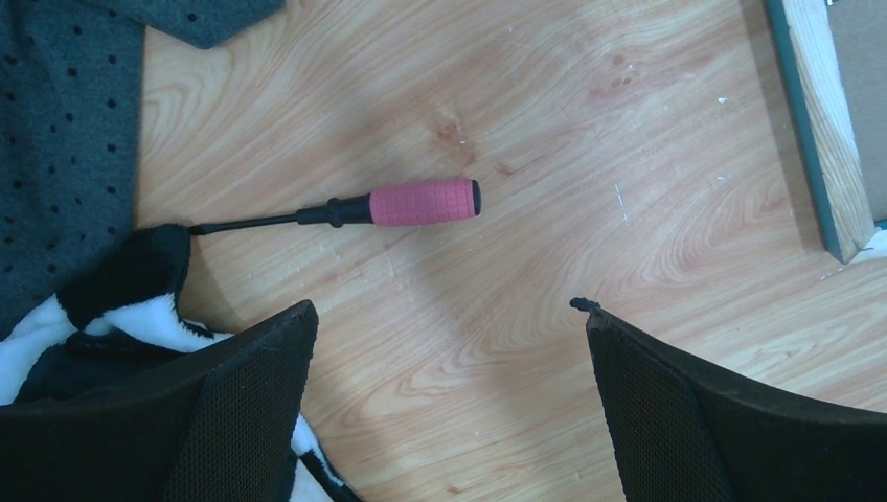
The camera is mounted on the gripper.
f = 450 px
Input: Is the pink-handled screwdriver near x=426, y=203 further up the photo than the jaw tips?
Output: yes
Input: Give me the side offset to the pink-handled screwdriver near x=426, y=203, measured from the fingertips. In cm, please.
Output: left by 1.3 centimetres
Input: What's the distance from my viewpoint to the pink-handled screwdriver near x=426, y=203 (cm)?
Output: 22.4 centimetres
